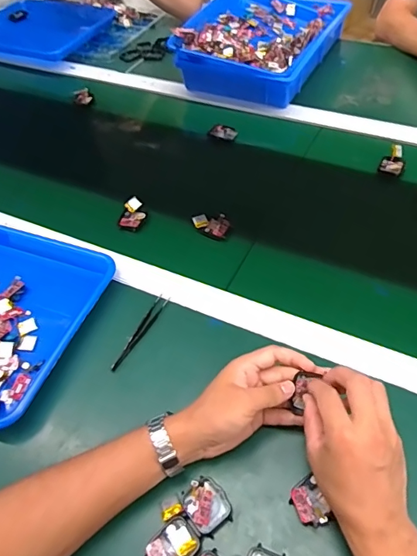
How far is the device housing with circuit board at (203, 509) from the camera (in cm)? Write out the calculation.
Edges: (190, 482), (221, 525)
Real size parallel to the image plane ≈ 5.0 cm
Apparent size = √((221 - 190)² + (525 - 482)²) = 53 px
Focal length ≈ 450 px
Depth = focal length · real size / apparent size = 450 · 5.0 / 53 = 42.5 cm
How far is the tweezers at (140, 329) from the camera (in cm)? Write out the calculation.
Edges: (164, 298), (112, 371)
Real size parallel to the image plane ≈ 11.2 cm
Apparent size = √((164 - 112)² + (371 - 298)²) = 90 px
Depth = focal length · real size / apparent size = 450 · 11.2 / 90 = 56.0 cm
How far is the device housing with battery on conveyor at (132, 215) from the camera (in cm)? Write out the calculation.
Edges: (136, 196), (124, 229)
Real size parallel to the image plane ≈ 5.5 cm
Apparent size = √((136 - 124)² + (229 - 196)²) = 35 px
Depth = focal length · real size / apparent size = 450 · 5.5 / 35 = 70.7 cm
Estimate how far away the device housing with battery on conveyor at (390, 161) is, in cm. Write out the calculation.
Edges: (394, 143), (394, 176)
Real size parallel to the image plane ≈ 5.3 cm
Apparent size = 176 - 143 = 33 px
Depth = focal length · real size / apparent size = 450 · 5.3 / 33 = 72.3 cm
